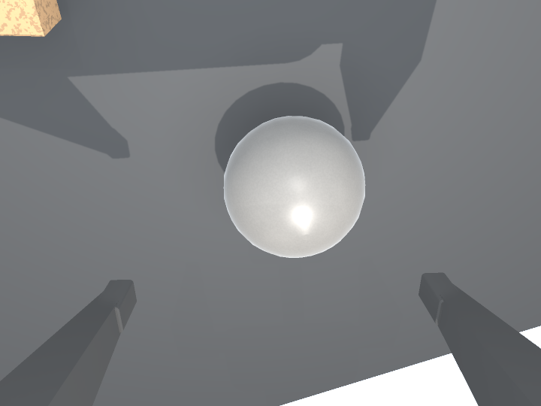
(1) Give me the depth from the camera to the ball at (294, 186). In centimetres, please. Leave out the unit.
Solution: 15.4
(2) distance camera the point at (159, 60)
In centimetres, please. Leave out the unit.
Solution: 17.5
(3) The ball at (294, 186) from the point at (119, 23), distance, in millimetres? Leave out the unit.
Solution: 99
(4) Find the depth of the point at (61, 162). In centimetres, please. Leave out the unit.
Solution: 20.3
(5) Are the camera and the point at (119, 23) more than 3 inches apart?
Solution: yes
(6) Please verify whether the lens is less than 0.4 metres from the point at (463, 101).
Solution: yes
